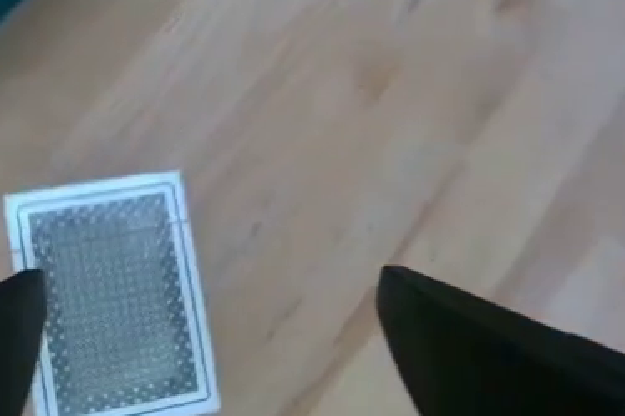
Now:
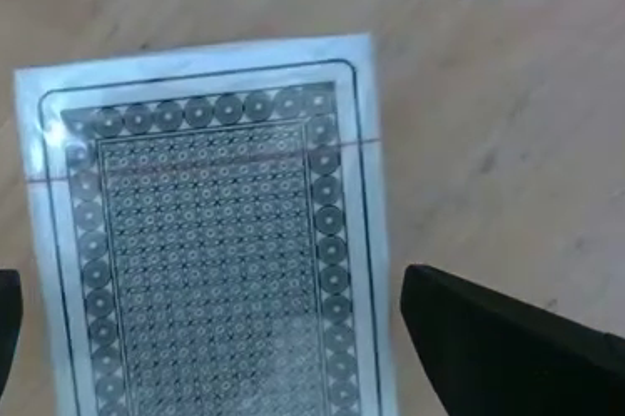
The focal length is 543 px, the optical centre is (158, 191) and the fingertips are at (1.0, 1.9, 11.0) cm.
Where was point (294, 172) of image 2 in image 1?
[149, 239]
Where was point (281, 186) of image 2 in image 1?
[143, 246]
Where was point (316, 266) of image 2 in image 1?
[164, 288]
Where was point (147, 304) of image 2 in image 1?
[77, 313]
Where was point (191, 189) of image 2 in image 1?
[97, 251]
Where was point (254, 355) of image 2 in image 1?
[136, 335]
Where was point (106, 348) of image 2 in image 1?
[56, 339]
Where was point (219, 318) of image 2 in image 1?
[116, 318]
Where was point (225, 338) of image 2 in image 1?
[120, 328]
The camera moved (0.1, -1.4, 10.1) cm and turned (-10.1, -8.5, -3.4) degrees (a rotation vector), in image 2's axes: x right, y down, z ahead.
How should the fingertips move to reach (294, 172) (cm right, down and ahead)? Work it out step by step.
Same point in image 1: (149, 239)
Lens distortion: small
Without the rotation = (149, 239) rotated by (10.1, 8.5, 3.4) degrees = (230, 145)
Shift in x = 230 - 294 = -64 px
Pixels from centre = 230 - 158 = 72 px
Depth = (focal length * move right - pixels from centre * move ahead) / shift = (543 * 0.1 - 72 * 10.1) / (-64) = (54.3 - 727.2) / (-64) = -672.9 / (-64) = 10.5 cm
Right of the camera = (x - centre x) * depth / focal length = (294 - 158) * 10.5 / 543 = 2.6 cm
Down from the camera = (y - centre y) * depth / focal length = (172 - 191) * 10.5 / 543 = -0.4 cm
Offset = (right, down, depth) - fingertips = (2.6, -0.4, 10.5) - (1.0, 1.9, 11.0) = (1.6, -2.3, -0.5) cm
Is that point where the fingertips would close? no
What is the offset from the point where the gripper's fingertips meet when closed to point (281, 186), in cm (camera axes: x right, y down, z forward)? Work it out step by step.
Same point in image 1: (143, 246)
Lens distortion: small
Without the rotation = (143, 246) rotated by (10.1, 8.5, 3.4) degrees = (224, 151)
Shift in x = 224 - 281 = -57 px
Pixels from centre = 224 - 158 = 66 px
Depth = (focal length * move right - pixels from centre * move ahead) / shift = (543 * 0.1 - 66 * 10.1) / (-57) = (54.3 - 666.6) / (-57) = -612.3 / (-57) = 10.7 cm
Right of the camera = (x - centre x) * depth / focal length = (281 - 158) * 10.7 / 543 = 2.4 cm
Down from the camera = (y - centre y) * depth / focal length = (186 - 191) * 10.7 / 543 = -0.1 cm
Offset = (right, down, depth) - fingertips = (2.4, -0.1, 10.7) - (1.0, 1.9, 11.0) = (1.4, -2.0, -0.3) cm
Is that point where the fingertips would close? no
